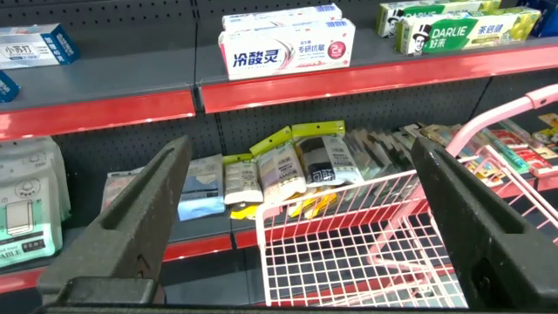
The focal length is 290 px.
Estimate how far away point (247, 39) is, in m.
0.39
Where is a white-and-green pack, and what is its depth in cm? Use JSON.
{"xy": [440, 33], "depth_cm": 46.5}
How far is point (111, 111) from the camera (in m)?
0.41
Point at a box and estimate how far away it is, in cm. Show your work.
Location: (36, 46)
Endpoints: (37, 26), (40, 66)
Span in the image = sqrt((40 - 37)^2 + (66 - 26)^2) = 40 px
True span ≈ 6.1 cm
Depth = focal length * true span / span in the image = 290 * 6.1 / 40 = 44.2 cm
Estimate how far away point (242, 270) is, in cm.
103.3
